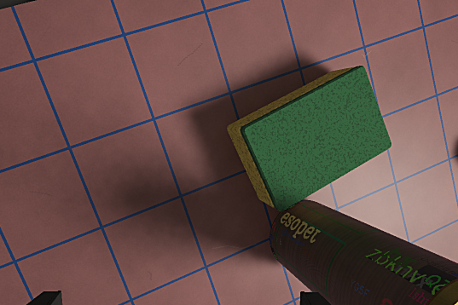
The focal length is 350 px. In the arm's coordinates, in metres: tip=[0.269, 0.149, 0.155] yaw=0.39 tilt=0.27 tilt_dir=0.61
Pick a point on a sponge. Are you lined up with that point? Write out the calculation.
Sponge: at (310, 137)
Going straight down, the gripper lands at: (149, 212)
Error right in the image ≈ 0.099 m
Error up in the image ≈ 0.050 m
Image right, in the arm's axes = (cos(yaw), sin(yaw)) = (cos(0.39), sin(0.39)) = (0.925, 0.380)
Image up, in the arm's axes = (-sin(yaw), cos(yaw)) = (-0.380, 0.925)
Move = error right · image right + error up · image up = 0.099 · (0.925, 0.380) + 0.050 · (-0.380, 0.925) = (0.073, 0.084) m
Goal = tip + move = (0.269, 0.149) + (0.073, 0.084) = (0.342, 0.233) m
Distance to move = √(0.073² + 0.084²) = 0.111 m
Lined up (within 0.02 m)? 0.111 ≥ 0.02, so no
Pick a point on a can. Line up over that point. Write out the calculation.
Can: at (365, 262)
Going straight down, the gripper lands at: (149, 212)
Error right in the image ≈ 0.093 m
Error up in the image ≈ -0.006 m
Image right, in the arm's axes = (cos(yaw), sin(yaw)) = (cos(0.39), sin(0.39)) = (0.925, 0.380)
Image up, in the arm's axes = (-sin(yaw), cos(yaw)) = (-0.380, 0.925)
Move = error right · image right + error up · image up = 0.093 · (0.925, 0.380) + (-0.006) · (-0.380, 0.925) = (0.088, 0.030) m
Goal = tip + move = (0.269, 0.149) + (0.088, 0.030) = (0.357, 0.179) m
Distance to move = √(0.088² + 0.030²) = 0.093 m
Lined up before the move (within 0.02 m)? 0.093 ≥ 0.02, so no
